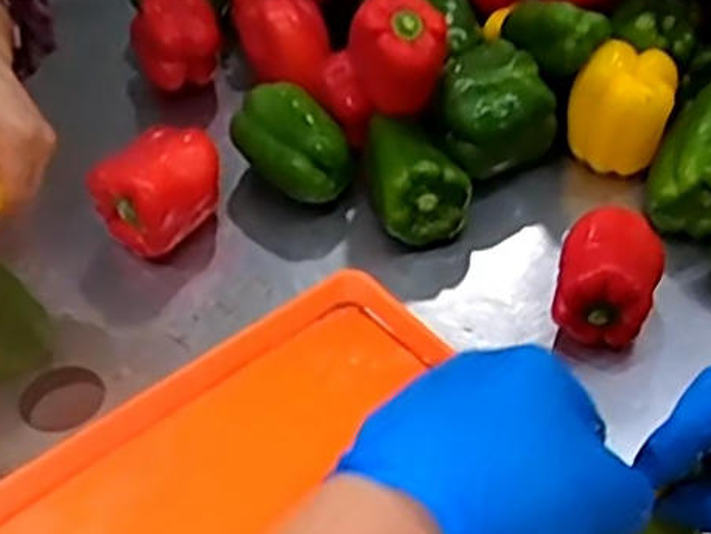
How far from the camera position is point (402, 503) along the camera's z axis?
0.25 m

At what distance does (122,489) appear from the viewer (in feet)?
1.80

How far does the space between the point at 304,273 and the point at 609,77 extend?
0.31 meters

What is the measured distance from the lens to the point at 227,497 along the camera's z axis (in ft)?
1.79

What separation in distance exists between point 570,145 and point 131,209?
0.38 meters

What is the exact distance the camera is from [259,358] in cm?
60.1

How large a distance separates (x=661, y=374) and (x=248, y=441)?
0.33 m

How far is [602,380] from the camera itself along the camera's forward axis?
0.70 meters

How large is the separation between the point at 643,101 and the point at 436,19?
0.19m

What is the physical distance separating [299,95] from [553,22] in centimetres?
22.2

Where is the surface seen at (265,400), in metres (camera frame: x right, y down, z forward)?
(-0.054, 0.083, 0.581)

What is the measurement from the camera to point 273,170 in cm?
82.9

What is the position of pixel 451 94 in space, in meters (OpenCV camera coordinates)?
(0.084, -0.144, 0.812)

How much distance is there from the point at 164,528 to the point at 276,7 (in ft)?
1.68

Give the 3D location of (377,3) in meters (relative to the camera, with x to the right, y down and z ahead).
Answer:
(0.021, -0.203, 0.775)

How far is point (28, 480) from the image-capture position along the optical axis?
1.788 feet

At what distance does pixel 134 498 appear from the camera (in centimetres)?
54.6

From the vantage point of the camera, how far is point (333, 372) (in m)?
0.59
